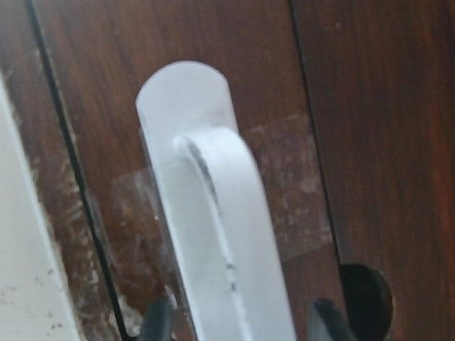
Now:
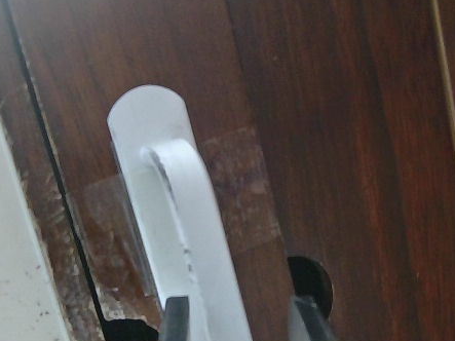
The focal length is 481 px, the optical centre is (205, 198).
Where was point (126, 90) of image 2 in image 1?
[159, 68]
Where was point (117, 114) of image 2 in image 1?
[148, 96]
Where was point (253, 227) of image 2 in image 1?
[303, 229]
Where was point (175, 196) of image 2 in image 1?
[218, 195]
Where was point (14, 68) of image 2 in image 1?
[24, 32]
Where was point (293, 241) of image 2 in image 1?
[349, 247]
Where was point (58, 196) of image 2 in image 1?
[74, 189]
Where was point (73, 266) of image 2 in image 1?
[91, 272]
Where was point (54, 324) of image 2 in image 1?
[68, 338]
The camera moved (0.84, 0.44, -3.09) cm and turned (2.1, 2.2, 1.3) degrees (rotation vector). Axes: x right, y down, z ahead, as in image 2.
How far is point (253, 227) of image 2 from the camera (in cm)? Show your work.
In image 1: (303, 229)
Lens distortion: small
Corrected for the turn = (303, 229) rotated by (-2.1, -2.2, -1.3) degrees = (285, 244)
Parallax in x = 285 - 253 = 32 px
Pixels from centre = 285 - 205 = 80 px
Depth = (focal length * move right - pixels from centre * move ahead) / parallax = (481 * 0.84 - 80 * (-3.09)) / 32 = (404.04 - (-247.2)) / 32 = 651.24 / 32 = 20.4 cm
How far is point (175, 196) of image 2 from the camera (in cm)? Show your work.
In image 1: (218, 195)
Lens distortion: small
Corrected for the turn = (218, 195) rotated by (-2.1, -2.2, -1.3) degrees = (200, 213)
Parallax in x = 200 - 175 = 25 px
Pixels from centre = 200 - 205 = -5 px
Depth = (focal length * move right - pixels from centre * move ahead) / parallax = (481 * 0.84 - (-5) * (-3.09)) / 25 = (404.04 - 15.45) / 25 = 388.59 / 25 = 15.5 cm
